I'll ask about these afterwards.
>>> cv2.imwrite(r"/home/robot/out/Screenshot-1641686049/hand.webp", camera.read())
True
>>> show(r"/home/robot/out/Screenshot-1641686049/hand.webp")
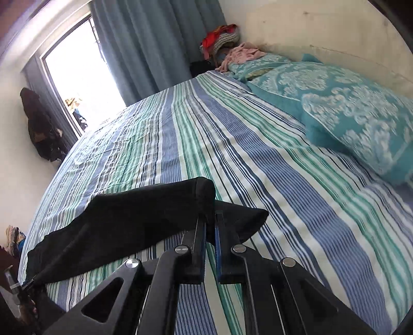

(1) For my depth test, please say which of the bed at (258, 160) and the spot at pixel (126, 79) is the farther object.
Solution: The spot at pixel (126, 79).
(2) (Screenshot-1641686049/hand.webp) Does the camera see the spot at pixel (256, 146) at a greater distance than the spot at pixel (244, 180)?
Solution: Yes.
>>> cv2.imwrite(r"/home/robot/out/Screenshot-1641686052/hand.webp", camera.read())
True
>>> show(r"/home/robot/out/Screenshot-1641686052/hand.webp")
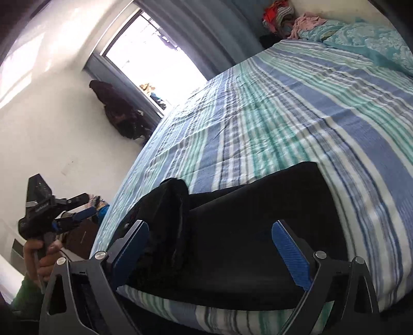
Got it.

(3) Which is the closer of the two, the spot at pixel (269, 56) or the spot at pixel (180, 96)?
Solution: Should be the spot at pixel (269, 56).
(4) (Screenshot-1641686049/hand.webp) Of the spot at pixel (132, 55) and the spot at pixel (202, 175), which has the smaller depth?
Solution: Closer: the spot at pixel (202, 175)
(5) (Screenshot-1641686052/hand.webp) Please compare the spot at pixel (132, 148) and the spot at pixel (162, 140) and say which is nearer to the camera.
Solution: The spot at pixel (162, 140) sits closer.
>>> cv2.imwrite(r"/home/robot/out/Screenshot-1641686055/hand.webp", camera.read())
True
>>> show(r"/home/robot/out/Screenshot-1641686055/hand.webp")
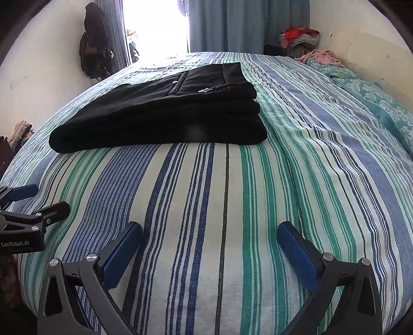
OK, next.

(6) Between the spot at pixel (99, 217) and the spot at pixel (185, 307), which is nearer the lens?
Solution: The spot at pixel (185, 307), by the look of it.
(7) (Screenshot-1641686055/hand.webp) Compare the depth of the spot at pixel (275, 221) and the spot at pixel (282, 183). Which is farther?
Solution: The spot at pixel (282, 183) is deeper.
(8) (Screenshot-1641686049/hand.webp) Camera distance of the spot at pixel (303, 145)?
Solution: Looks like 274 mm.
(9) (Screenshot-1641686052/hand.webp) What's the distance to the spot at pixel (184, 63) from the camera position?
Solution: Its depth is about 2338 mm.
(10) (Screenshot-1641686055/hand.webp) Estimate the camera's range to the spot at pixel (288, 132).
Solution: The depth is 183 mm.
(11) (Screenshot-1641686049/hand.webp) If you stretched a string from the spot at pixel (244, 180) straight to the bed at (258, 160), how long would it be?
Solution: Close to 56 mm.
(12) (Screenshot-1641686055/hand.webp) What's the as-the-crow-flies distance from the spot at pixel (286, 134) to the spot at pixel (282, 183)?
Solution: Approximately 91 mm.
